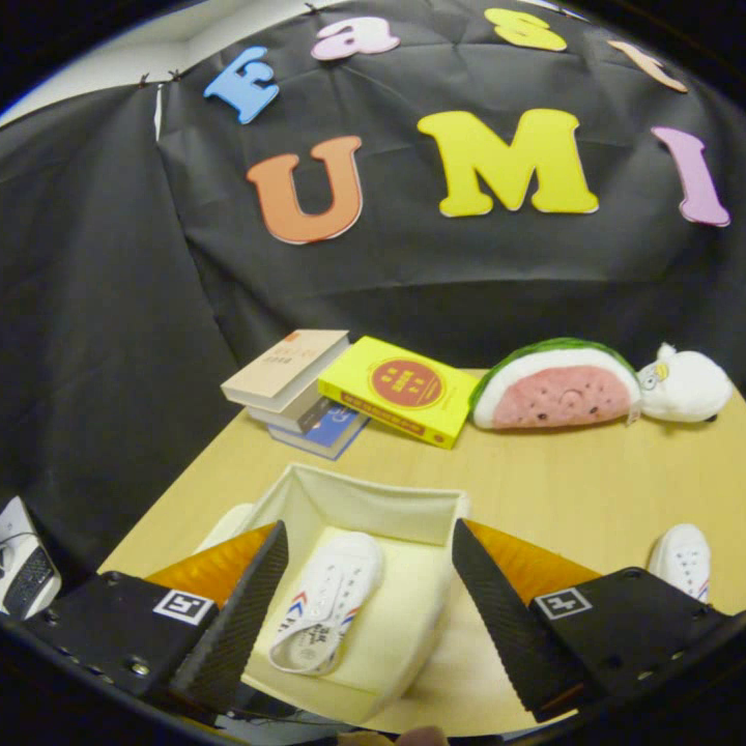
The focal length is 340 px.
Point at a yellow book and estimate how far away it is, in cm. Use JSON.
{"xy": [400, 391], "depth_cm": 56.0}
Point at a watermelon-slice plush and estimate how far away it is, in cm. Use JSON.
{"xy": [556, 386], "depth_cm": 45.8}
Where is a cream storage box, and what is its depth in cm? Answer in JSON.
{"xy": [369, 504], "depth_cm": 31.7}
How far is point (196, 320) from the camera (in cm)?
89.2
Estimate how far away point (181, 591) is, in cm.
7.1
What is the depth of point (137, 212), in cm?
63.5
